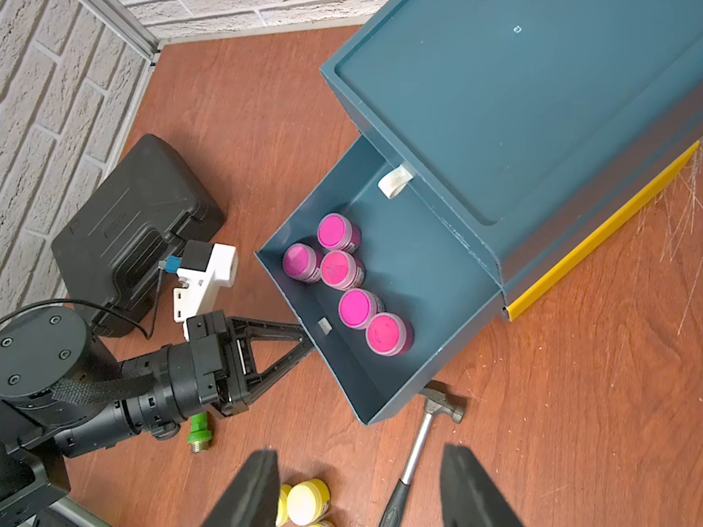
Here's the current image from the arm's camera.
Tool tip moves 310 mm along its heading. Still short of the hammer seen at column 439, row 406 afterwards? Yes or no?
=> no
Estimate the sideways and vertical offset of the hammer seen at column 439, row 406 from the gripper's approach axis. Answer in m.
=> The sideways and vertical offset from the gripper's axis to the hammer seen at column 439, row 406 is 0.073 m right and 0.218 m down.
